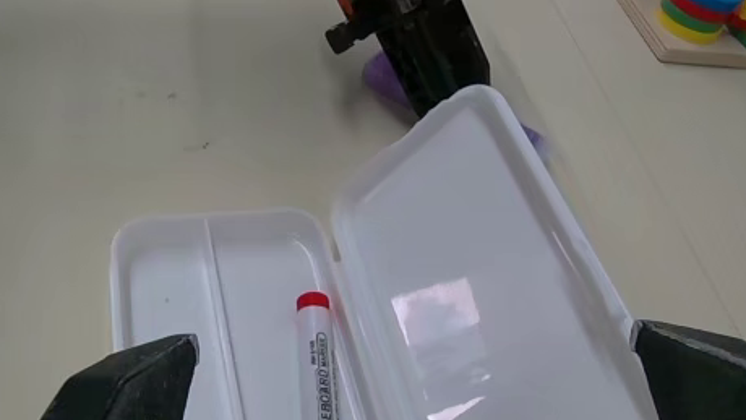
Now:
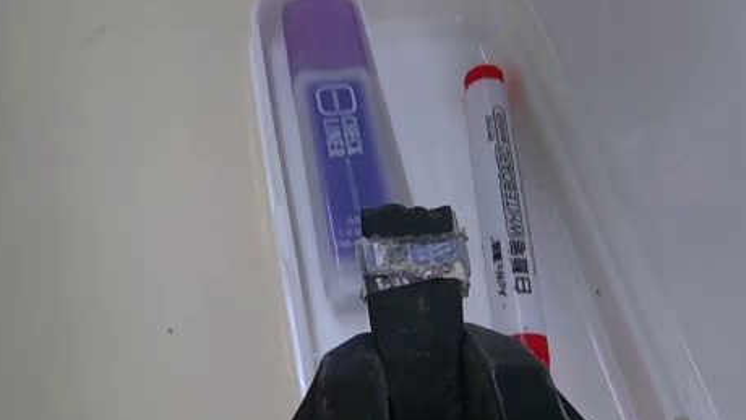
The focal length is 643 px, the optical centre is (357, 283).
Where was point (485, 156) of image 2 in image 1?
[308, 376]
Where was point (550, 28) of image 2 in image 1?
[368, 264]
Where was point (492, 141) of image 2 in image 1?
[314, 365]
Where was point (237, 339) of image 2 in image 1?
out of view
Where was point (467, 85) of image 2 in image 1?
[299, 308]
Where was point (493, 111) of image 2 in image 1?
[317, 336]
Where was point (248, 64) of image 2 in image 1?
[110, 282]
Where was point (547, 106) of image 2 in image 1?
[363, 329]
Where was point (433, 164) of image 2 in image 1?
[266, 381]
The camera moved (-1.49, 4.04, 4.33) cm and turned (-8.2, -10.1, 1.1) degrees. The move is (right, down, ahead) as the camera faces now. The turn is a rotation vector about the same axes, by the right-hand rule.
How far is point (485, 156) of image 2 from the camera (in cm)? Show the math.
Match in image 1: (308, 376)
Lens distortion: small
With the camera's turn undone = (308, 376) rotated by (8.2, 10.1, -1.1) degrees = (423, 283)
Shift in y = 283 - 156 = 127 px
Pixels from centre = 283 - 283 = 0 px
Depth = (focal length * move down - pixels from centre * move ahead) / shift = (643 * 4.04 - 0 * 4.33) / 127 = (2597.72 - 0) / 127 = 2597.72 / 127 = 20.5 cm
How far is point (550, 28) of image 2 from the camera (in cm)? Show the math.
Match in image 1: (368, 264)
Lens distortion: small
With the camera's turn undone = (368, 264) rotated by (8.2, 10.1, -1.1) degrees = (483, 168)
Shift in y = 168 - 28 = 140 px
Pixels from centre = 168 - 283 = -115 px
Depth = (focal length * move down - pixels from centre * move ahead) / shift = (643 * 4.04 - (-115) * 4.33) / 140 = (2597.72 - (-497.95)) / 140 = 3095.67 / 140 = 22.1 cm
